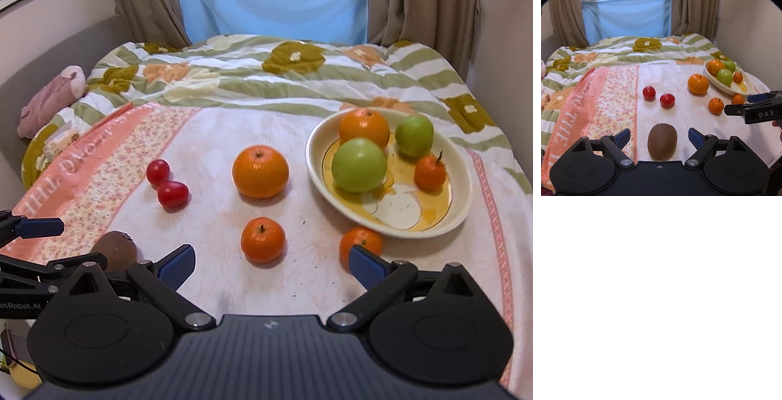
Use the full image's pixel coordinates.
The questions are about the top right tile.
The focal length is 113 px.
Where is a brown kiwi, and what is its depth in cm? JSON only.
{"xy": [662, 141], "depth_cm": 16.9}
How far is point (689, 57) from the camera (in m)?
0.799
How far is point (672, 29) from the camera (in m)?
1.160
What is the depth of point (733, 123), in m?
0.230
